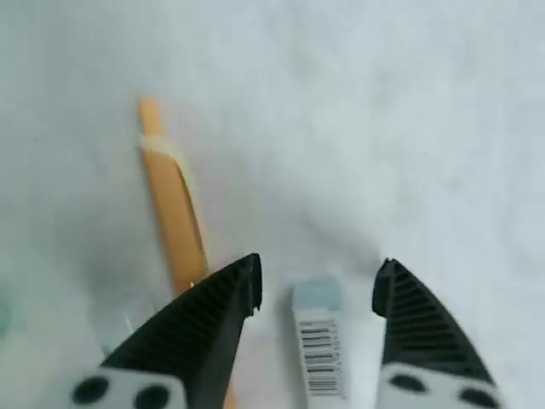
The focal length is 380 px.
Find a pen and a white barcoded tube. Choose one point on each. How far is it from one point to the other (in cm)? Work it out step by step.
Pen: at (174, 213), depth ≈ 13.0 cm
White barcoded tube: at (317, 340), depth ≈ 14.0 cm
Offset in the image plane ≈ 6.7 cm
Depth offset = 14.0 − 13.0 = 1.0 cm
Distance = √(offset in the image plane² + depth offset²) = √(6.7² + 1.0²) = 6.8 cm
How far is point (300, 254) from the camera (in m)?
0.132
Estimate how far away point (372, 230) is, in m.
0.128
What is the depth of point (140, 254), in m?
0.136
